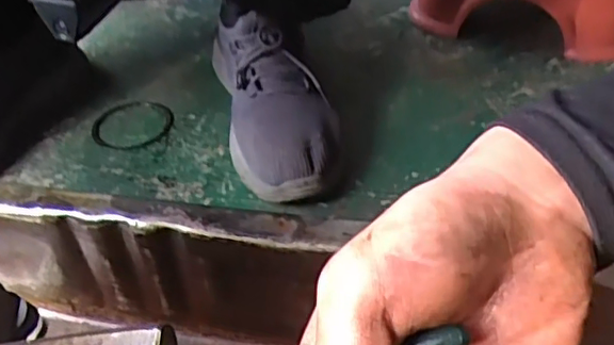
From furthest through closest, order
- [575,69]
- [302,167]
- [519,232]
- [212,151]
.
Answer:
[575,69]
[212,151]
[302,167]
[519,232]

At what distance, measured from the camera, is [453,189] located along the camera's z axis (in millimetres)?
188

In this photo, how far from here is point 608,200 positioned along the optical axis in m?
0.199

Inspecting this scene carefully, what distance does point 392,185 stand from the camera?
1.766 feet

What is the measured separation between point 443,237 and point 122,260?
26.7cm

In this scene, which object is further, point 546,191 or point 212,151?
point 212,151

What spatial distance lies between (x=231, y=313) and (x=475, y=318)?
236 mm

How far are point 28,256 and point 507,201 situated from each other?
326 mm

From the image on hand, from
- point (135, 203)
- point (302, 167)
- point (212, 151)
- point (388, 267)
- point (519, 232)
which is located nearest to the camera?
point (388, 267)

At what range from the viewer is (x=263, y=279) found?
0.367 m

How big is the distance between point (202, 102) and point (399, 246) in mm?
439

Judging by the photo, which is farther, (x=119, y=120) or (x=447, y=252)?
(x=119, y=120)

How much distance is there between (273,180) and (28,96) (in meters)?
0.258

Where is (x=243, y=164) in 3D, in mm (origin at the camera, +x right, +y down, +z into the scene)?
(-53, -7, 527)

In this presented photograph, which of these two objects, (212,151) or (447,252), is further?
(212,151)

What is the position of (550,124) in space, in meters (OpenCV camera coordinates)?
(0.081, -0.016, 0.208)

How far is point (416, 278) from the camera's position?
168mm

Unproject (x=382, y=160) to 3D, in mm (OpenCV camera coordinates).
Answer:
(66, -11, 549)

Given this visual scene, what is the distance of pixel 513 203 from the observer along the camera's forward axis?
19.0 centimetres

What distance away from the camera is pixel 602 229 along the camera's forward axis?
0.199m

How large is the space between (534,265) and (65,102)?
51.7 cm

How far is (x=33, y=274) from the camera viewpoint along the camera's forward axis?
41.7 cm

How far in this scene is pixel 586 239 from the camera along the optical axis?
197 millimetres
